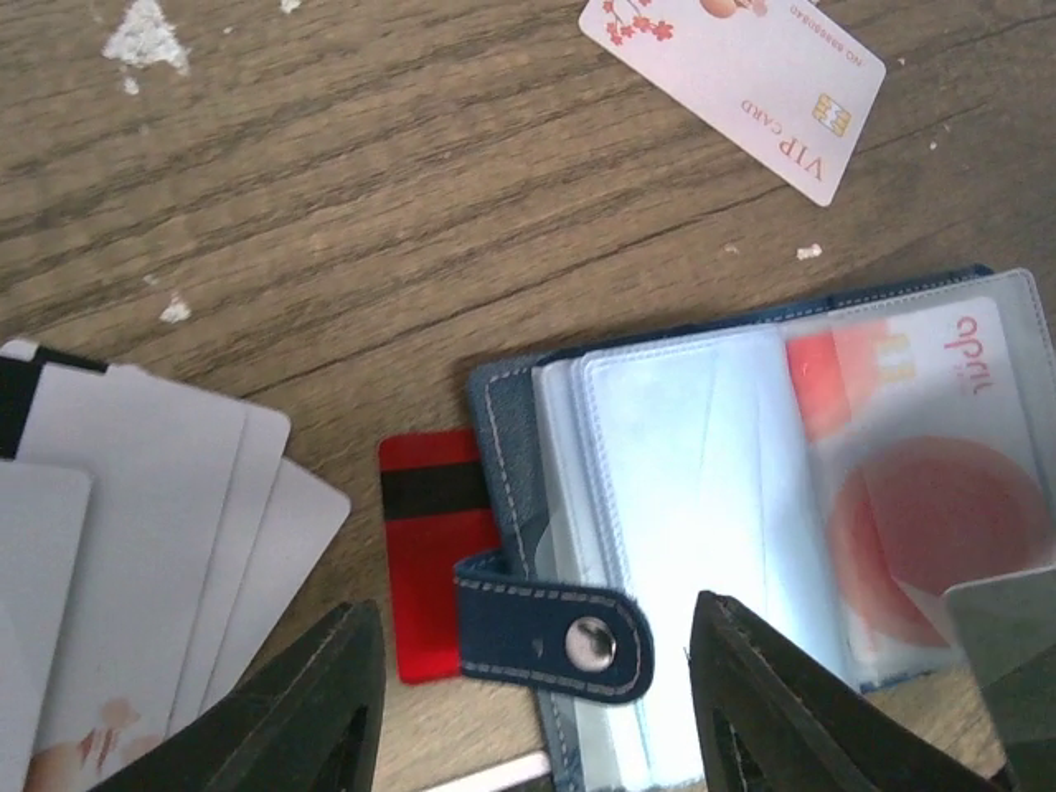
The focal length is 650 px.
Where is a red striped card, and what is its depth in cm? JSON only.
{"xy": [426, 545], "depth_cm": 14.1}
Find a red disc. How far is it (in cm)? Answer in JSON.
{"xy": [924, 495], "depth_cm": 16.1}
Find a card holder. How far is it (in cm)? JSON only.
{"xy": [693, 495], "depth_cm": 14.5}
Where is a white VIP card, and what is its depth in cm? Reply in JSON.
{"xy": [735, 75], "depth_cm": 17.7}
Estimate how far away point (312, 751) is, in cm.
6.9
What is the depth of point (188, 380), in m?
0.131
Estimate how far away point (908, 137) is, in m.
0.194
